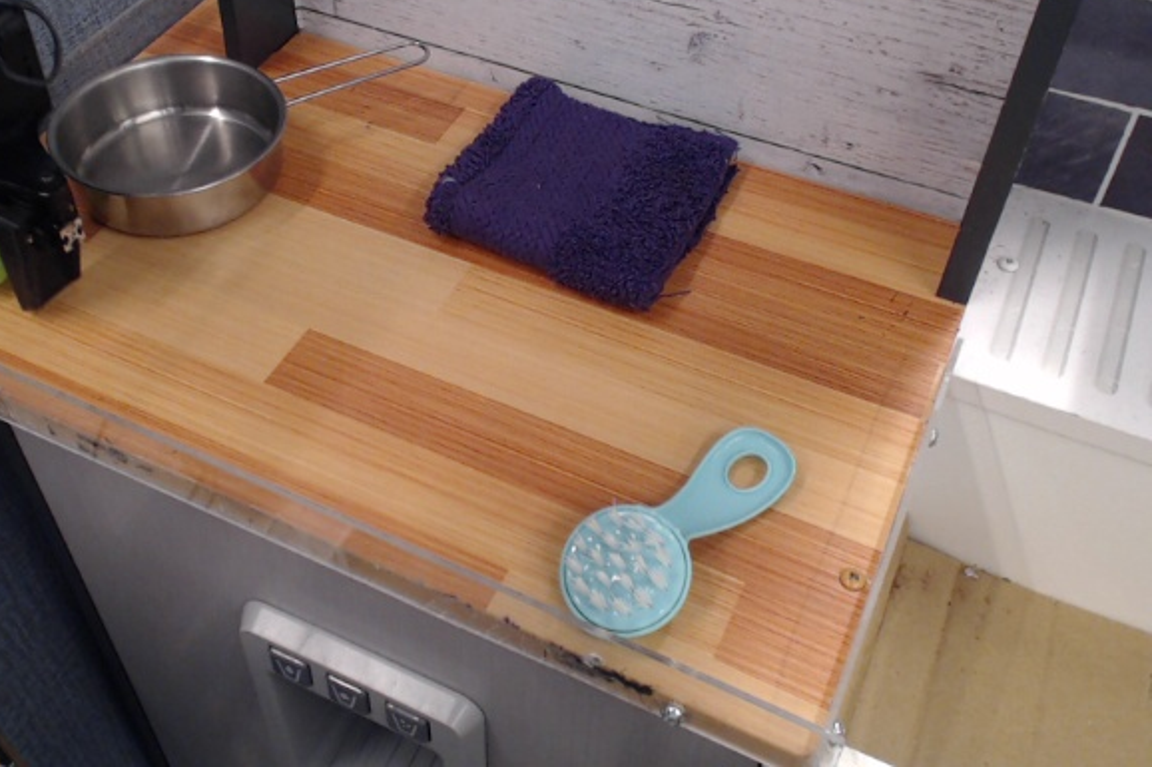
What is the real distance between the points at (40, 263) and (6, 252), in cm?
1.8
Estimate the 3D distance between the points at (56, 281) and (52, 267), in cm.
0.7
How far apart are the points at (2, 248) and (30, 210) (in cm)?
2.2
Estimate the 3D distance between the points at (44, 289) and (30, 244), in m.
0.03
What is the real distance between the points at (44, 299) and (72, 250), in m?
0.02
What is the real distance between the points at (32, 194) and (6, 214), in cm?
1.1
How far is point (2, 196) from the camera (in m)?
0.44
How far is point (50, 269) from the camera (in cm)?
46.4
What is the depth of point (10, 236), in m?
0.43
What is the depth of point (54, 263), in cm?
46.5
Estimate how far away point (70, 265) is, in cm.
47.3
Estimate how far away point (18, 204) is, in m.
0.43
